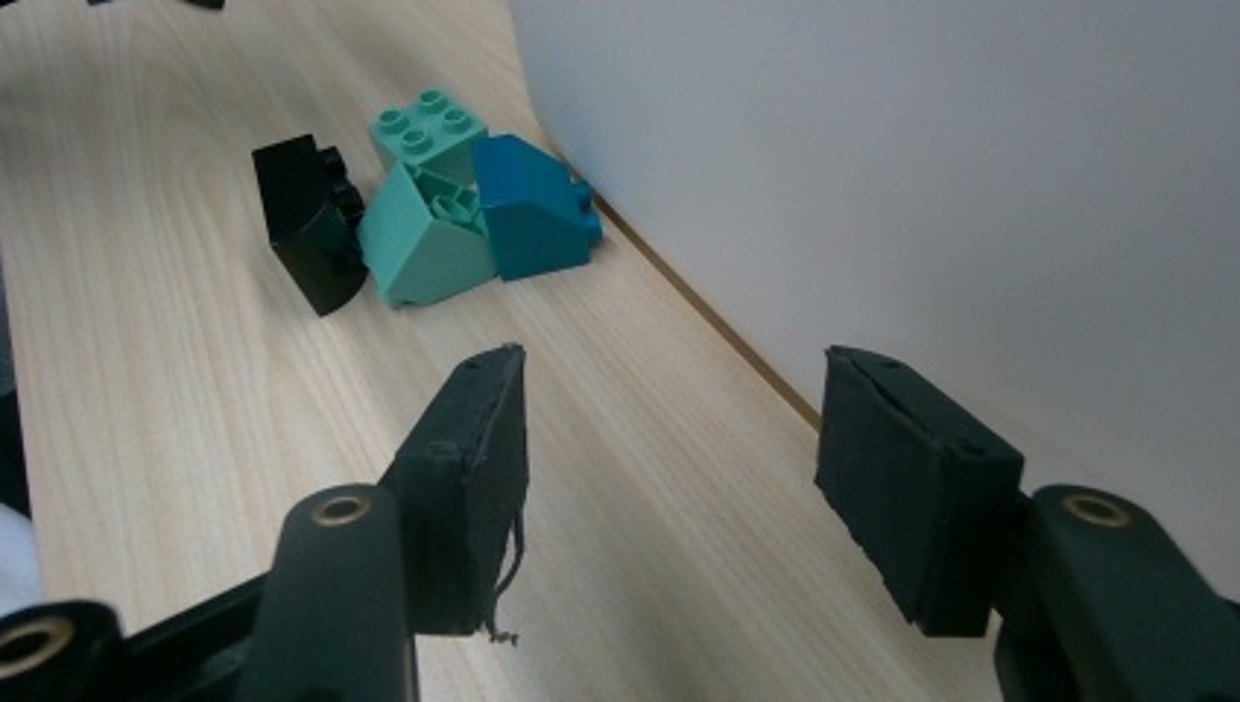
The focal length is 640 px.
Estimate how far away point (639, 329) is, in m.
0.190
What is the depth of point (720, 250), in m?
0.160
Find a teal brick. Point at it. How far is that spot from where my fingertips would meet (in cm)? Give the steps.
Where the fingertips would meet: at (668, 399), depth ≈ 11.2 cm
Teal brick: at (425, 226), depth ≈ 17.6 cm
Forward = object depth - fingertip depth = 17.6 - 11.2 = 6.4 cm
Right of the fingertips ≈ -6.2 cm
Down from the fingertips ≈ -4.3 cm
Total distance = sqrt(forward^2 + right^2 + down^2) = sqrt(6.4^2 + (-6.2)^2 + (-4.3)^2) = 9.9 cm
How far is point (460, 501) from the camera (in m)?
0.068
